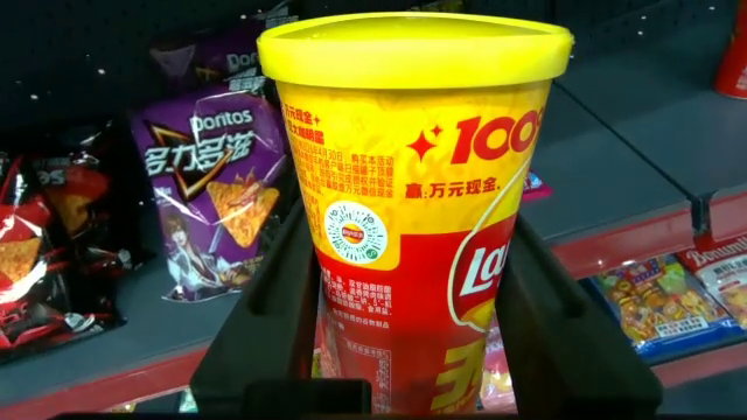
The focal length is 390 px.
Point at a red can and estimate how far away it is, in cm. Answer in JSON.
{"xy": [725, 79], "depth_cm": 43.1}
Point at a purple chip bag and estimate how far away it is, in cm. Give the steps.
Position in the image: (208, 134)
Opposite edges: (156, 202), (273, 181)
Size in the image = sqrt((273 - 156)**2 + (202 - 181)**2) = 119 px
Real size ~ 12.6 cm
Distance from the camera = focal length * real size / size in the image = 390 * 12.6 / 119 = 41.3 cm
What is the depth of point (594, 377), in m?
0.06
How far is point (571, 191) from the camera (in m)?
0.39
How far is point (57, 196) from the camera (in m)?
0.49
